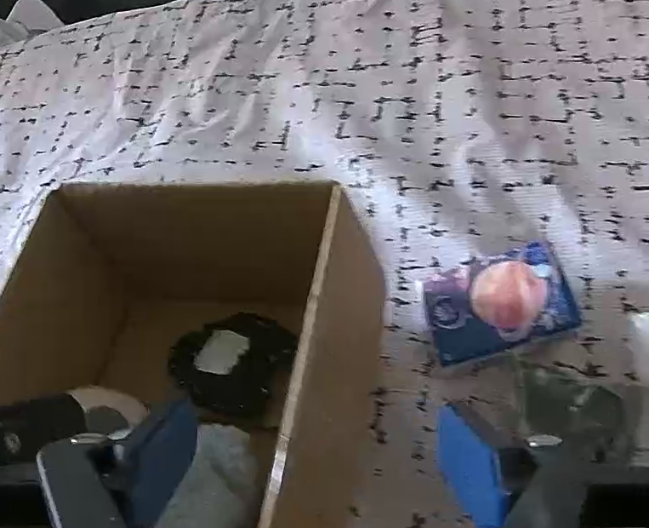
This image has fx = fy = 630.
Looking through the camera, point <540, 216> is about 35.2 cm away.
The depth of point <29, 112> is 53.6 cm.
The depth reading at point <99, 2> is 136.3 cm.
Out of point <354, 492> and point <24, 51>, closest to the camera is point <354, 492>.
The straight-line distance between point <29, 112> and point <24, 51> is 10.7 cm.
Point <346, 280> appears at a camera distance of 24.9 cm.
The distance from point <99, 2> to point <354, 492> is 142.1 cm.
